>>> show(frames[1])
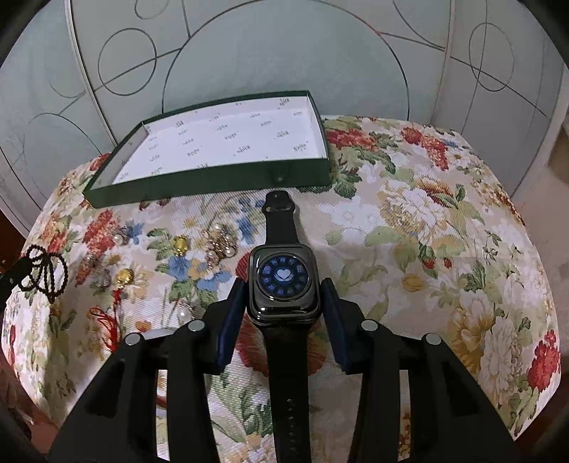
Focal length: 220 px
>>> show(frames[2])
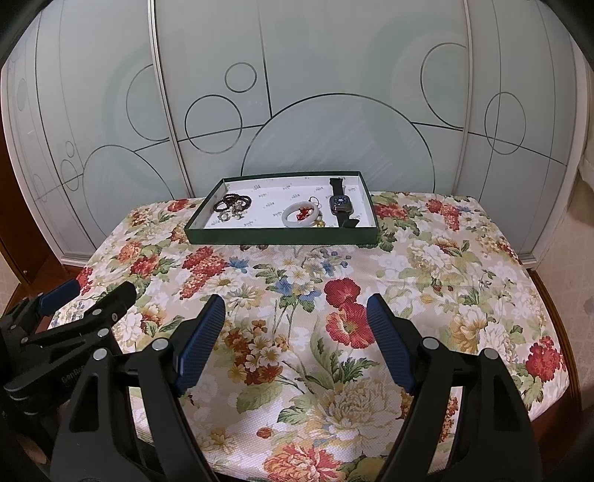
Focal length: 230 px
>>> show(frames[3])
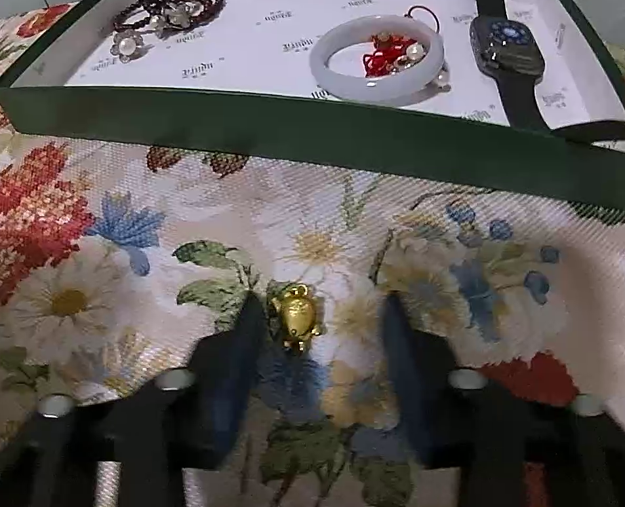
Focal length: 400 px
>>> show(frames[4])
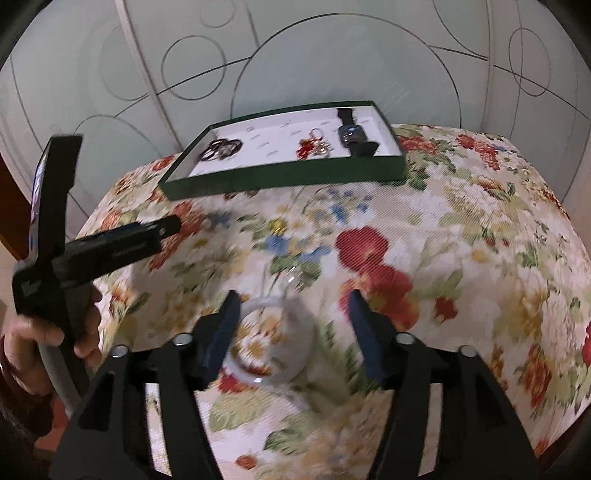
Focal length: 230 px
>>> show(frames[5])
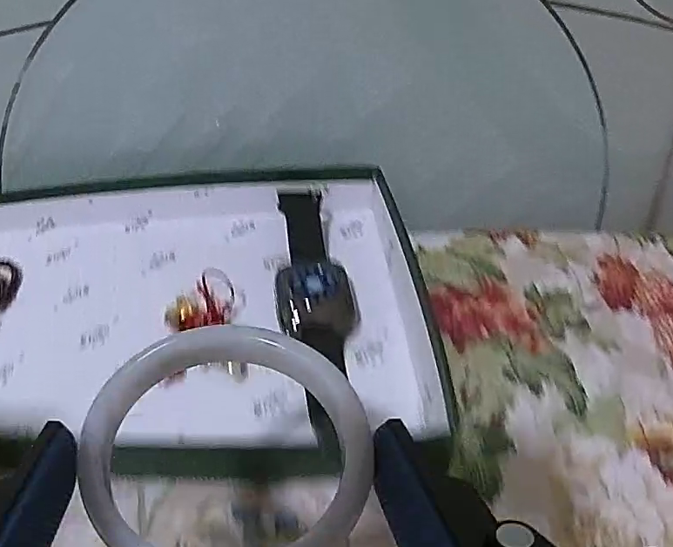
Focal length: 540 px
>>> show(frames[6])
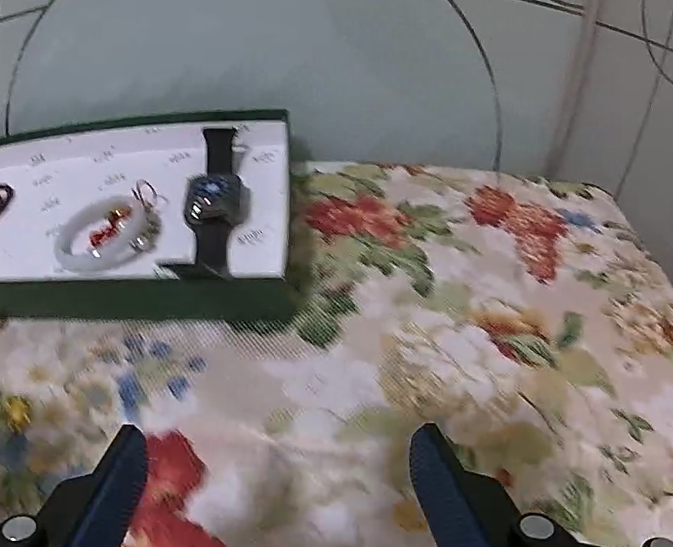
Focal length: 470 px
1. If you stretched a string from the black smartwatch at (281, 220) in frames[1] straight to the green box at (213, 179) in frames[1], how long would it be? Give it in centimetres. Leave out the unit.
8.9
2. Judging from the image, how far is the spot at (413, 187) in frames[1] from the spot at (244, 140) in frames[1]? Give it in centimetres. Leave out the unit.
22.3
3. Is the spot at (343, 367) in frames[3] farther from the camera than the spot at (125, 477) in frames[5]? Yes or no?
No
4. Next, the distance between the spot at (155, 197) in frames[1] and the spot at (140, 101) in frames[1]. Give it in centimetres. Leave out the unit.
26.6
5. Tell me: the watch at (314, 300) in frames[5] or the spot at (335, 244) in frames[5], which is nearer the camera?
watch at (314, 300) in frames[5]
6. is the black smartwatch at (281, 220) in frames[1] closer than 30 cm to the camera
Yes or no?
Yes
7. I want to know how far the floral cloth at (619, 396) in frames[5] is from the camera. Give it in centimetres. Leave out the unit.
25.5
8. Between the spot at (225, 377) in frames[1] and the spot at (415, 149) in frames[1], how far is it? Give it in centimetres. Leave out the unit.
33.7
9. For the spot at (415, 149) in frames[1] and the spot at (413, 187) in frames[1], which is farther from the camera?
spot at (415, 149) in frames[1]
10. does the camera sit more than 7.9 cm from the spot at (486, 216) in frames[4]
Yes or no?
Yes
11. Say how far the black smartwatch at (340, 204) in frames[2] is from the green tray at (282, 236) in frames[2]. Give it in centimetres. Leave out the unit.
13.1
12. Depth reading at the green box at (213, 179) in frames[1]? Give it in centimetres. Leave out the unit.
20.2
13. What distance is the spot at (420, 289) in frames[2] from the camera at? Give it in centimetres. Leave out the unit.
27.1
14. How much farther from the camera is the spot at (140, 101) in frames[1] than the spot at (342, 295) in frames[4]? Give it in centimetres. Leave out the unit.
13.9
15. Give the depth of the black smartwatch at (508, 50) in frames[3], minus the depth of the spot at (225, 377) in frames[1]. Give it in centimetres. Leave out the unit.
6.0
